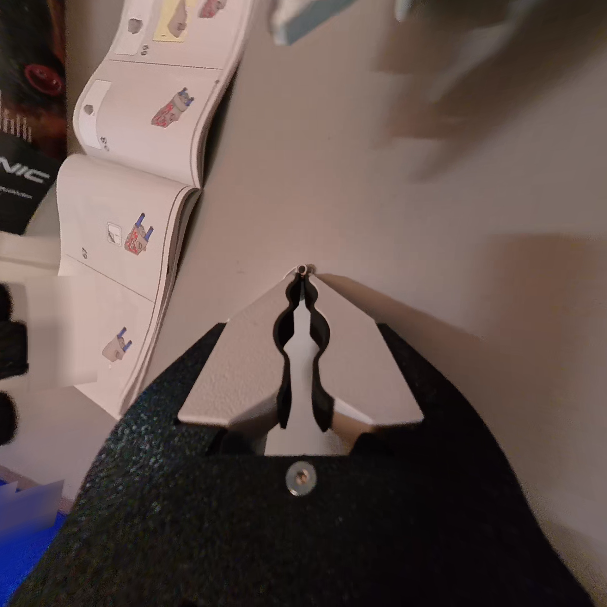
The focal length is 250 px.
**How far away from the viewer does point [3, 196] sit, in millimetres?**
approx. 221 mm

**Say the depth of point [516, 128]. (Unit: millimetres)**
approx. 127 mm

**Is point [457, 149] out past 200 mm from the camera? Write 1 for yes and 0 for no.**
0

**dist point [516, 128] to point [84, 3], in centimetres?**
approx. 36.2 cm

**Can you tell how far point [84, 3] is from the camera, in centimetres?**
approx. 22.5 cm

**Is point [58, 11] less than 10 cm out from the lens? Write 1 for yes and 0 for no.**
0

